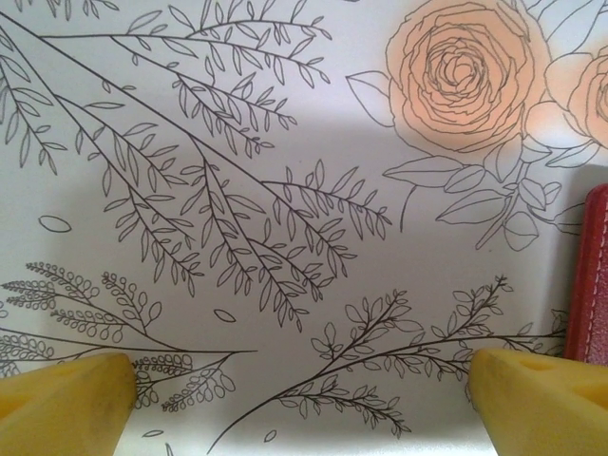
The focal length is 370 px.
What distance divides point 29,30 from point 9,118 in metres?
0.021

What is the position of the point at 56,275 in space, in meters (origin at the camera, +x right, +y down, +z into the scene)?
(-0.063, 0.012, 0.091)

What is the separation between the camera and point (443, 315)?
94mm

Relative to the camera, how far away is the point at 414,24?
89 mm

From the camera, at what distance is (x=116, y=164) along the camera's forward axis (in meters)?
0.090

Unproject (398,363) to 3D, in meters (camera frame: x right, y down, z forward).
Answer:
(0.023, 0.035, 0.095)

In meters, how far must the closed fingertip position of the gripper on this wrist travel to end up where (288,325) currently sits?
0.012

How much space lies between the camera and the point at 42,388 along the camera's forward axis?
6.6 centimetres

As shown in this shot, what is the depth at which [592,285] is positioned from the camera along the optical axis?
0.089 metres

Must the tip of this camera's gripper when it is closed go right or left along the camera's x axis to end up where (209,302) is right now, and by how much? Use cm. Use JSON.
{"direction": "left", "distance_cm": 2.6}

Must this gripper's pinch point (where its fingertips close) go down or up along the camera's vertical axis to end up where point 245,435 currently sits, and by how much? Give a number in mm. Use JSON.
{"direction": "down", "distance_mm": 19}

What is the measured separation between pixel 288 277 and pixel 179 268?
0.089 feet

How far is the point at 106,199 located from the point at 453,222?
86 millimetres

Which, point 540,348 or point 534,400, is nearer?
point 534,400

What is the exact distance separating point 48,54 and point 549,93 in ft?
0.401

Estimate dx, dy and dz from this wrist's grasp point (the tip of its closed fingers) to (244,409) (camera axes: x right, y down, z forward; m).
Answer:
(-0.018, 0.012, 0.001)

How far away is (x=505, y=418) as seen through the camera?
84mm

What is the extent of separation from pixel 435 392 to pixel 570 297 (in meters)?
0.042

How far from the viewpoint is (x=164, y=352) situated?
9.3 centimetres

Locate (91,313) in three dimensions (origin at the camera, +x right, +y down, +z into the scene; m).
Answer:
(-0.054, 0.021, 0.092)

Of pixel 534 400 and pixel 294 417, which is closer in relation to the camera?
pixel 534 400

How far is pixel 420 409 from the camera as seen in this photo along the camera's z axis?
96mm

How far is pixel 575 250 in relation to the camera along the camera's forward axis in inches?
3.68

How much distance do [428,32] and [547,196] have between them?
0.050 m
